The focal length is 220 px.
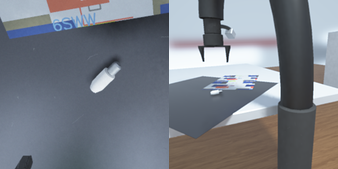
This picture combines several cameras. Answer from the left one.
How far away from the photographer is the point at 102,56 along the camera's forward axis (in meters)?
0.22

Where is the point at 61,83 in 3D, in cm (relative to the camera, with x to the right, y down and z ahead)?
(-2.6, -0.2, 24.8)

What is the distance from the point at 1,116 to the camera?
28.8cm

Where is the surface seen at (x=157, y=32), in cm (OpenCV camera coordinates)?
(6.9, -5.0, 20.1)

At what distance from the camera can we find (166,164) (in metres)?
0.30

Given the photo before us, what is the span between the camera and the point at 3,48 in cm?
23.3

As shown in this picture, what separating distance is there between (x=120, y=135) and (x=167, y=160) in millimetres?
81

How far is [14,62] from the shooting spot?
0.24 m

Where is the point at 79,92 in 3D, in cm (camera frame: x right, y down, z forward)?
(-0.6, 0.9, 25.2)

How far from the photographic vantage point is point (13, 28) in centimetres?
21.9

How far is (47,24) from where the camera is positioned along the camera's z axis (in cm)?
21.2

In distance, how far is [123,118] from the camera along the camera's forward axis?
26.5cm

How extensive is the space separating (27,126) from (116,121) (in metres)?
0.12

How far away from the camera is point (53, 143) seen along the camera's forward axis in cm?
30.4
